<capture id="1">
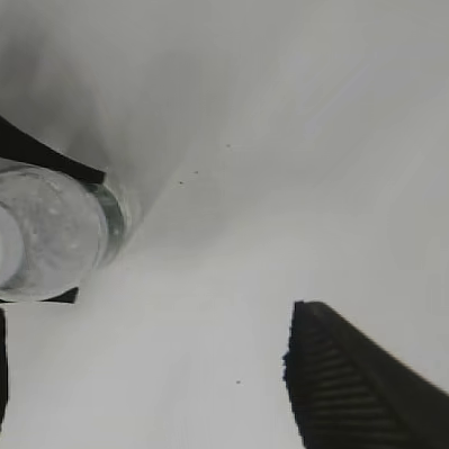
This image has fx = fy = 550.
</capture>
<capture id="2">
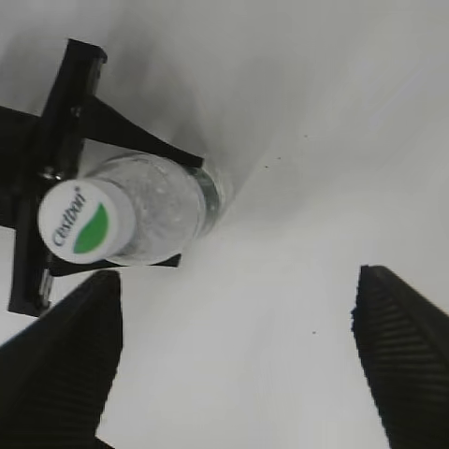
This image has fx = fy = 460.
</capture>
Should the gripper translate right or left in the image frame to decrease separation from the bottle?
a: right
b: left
b: left
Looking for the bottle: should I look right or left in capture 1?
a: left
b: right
a: left
